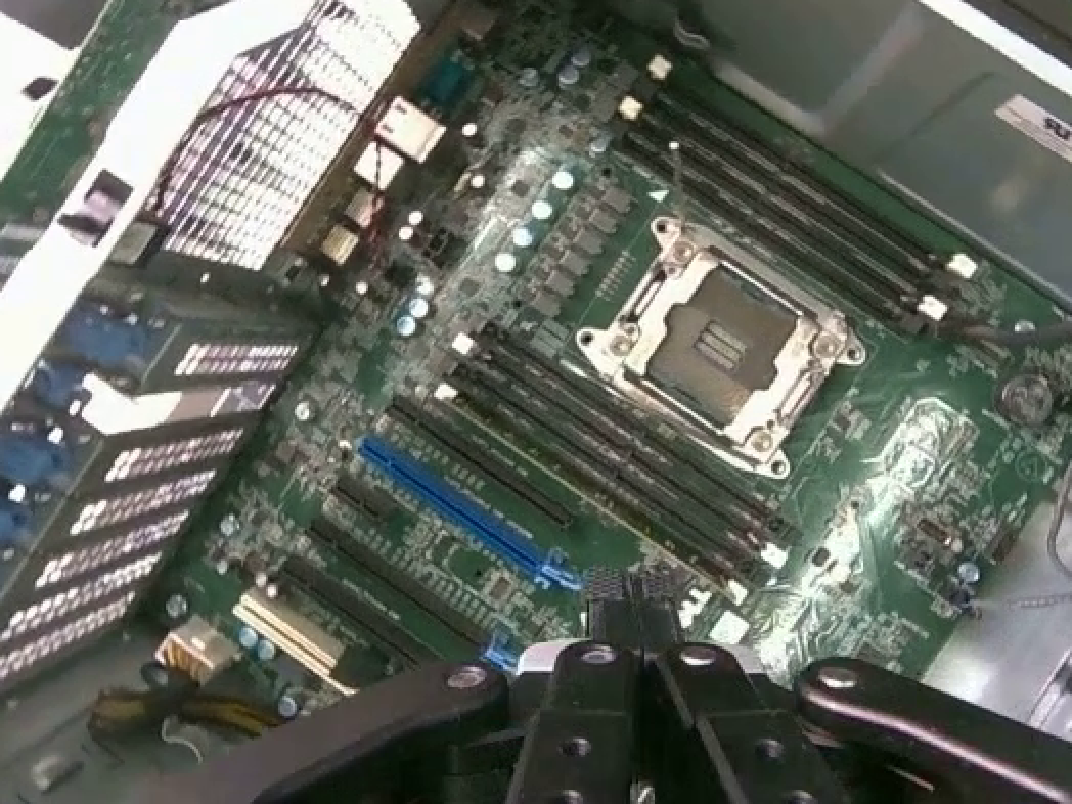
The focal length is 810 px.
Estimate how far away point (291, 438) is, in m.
0.342
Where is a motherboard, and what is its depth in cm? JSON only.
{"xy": [641, 336], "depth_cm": 33.1}
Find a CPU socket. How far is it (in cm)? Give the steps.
Pixel: (723, 346)
Edge pixels: (635, 292), (809, 402)
Span in pixels = sqrt((809 - 635)^2 + (402 - 292)^2) = 206 px
Actual span ≈ 8.4 cm
Depth = focal length * actual span / span in pixels = 810 * 8.4 / 206 = 33.0 cm
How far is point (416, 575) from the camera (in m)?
0.337
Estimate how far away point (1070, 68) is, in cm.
18.6
